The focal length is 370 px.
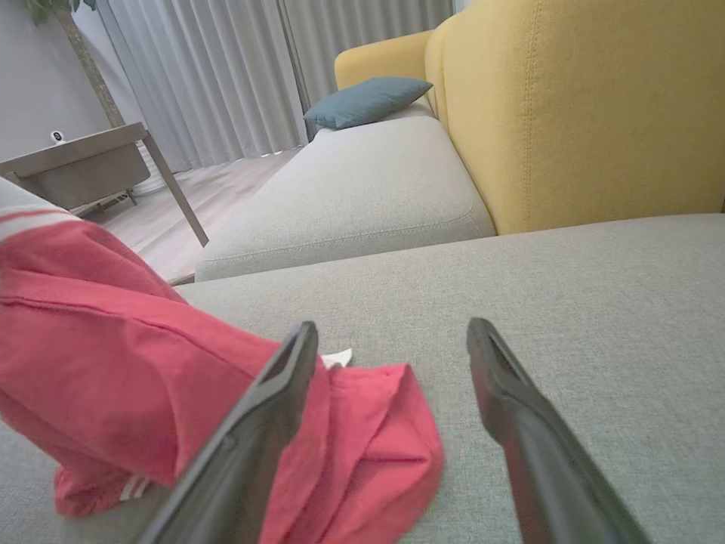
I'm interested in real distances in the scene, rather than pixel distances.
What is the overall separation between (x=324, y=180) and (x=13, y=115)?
295.2 centimetres

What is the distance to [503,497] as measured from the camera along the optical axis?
17.7 centimetres

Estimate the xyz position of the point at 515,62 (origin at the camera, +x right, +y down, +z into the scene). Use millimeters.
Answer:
(199, -272, 487)

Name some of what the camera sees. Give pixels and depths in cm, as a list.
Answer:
- wooden table (77,163): 102.2 cm
- garment (130,378): 19.2 cm

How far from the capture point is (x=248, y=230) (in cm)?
73.1

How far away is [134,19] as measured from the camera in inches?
136.54

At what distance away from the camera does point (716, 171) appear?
473 mm

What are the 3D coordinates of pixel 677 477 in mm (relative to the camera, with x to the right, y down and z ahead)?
(158, 103, 163)

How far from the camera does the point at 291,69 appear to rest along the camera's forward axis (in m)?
3.536

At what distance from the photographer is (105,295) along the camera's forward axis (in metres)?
0.202

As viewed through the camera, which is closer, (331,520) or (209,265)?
(331,520)

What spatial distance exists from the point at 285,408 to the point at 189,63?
4.304 meters

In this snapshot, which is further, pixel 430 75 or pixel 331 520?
pixel 430 75

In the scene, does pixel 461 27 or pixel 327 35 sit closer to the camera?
pixel 461 27

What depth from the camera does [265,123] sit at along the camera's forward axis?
377.8 centimetres

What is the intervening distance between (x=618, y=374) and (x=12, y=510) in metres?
0.415

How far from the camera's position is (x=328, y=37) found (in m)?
3.403

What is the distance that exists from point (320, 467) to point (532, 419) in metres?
0.158
